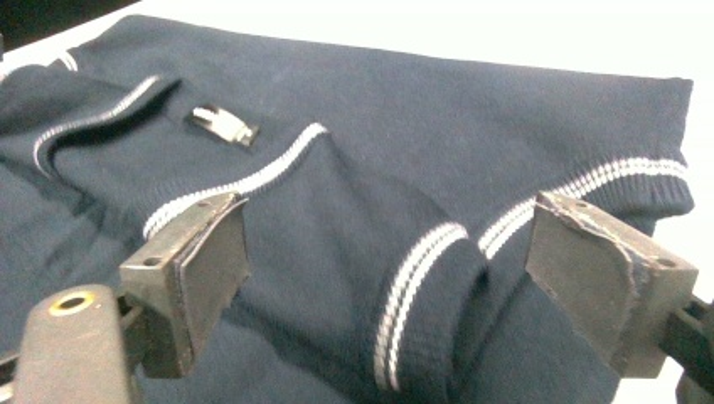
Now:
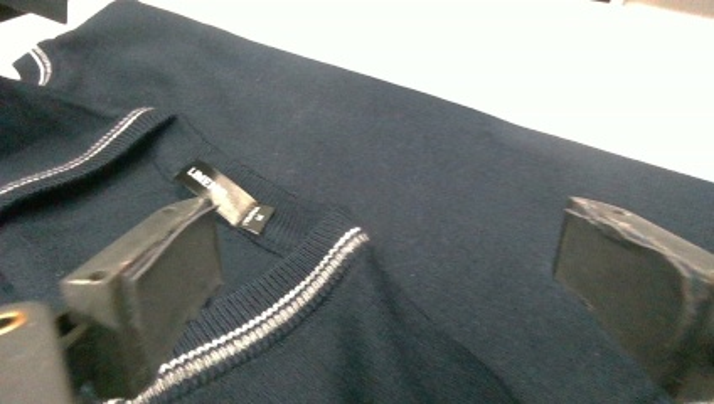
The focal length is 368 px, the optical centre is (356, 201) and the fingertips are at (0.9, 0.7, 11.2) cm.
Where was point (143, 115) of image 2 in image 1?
[156, 81]
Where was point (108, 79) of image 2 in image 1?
[123, 68]
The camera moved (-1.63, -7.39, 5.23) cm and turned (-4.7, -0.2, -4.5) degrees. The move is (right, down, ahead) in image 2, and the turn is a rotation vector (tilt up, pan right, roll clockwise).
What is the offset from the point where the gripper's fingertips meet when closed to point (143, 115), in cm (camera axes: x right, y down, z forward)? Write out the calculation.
Same point in image 1: (156, 81)
Lens distortion: small
Without the rotation = (156, 81) rotated by (4.7, 0.2, 4.5) degrees = (163, 31)
Shift in y = 31 - 115 = -84 px
Pixels from centre = 31 - 201 = -170 px
Depth = (focal length × move down - pixels from centre × move ahead) / shift = (368 × (-7.39) - (-170) × 5.23) / (-84) = (-2719.52 - (-889.1)) / (-84) = -1830.42 / (-84) = 21.8 cm
Right of the camera = (x - centre x) × depth / focal length = (143 - 356) × 21.8 / 368 = -12.6 cm
Down from the camera = (y - centre y) × depth / focal length = (115 - 201) × 21.8 / 368 = -5.1 cm
From the fingertips = (right, down, depth) - fingertips = (-12.6, -5.1, 21.8) - (0.9, 0.7, 11.2) = (-13.5, -5.8, 10.6) cm
Would closing now pinch that exact spot? no
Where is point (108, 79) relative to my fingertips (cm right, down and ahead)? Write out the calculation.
Same point in image 1: (123, 68)
Lens distortion: small
Without the rotation = (123, 68) rotated by (4.7, 0.2, 4.5) degrees = (129, 14)
Shift in y = 14 - 79 = -65 px
Pixels from centre = 14 - 201 = -187 px
Depth = (focal length × move down - pixels from centre × move ahead) / shift = (368 × (-7.39) - (-187) × 5.23) / (-65) = (-2719.52 - (-978.01)) / (-65) = -1741.51 / (-65) = 26.8 cm
Right of the camera ≈ -18.3 cm
Down from the camera ≈ -9.0 cm
From the fingertips = (right, down, depth) - fingertips = (-18.3, -9.0, 26.8) - (0.9, 0.7, 11.2) = (-19.2, -9.7, 15.6) cm
Would closing now pinch that exact spot? no
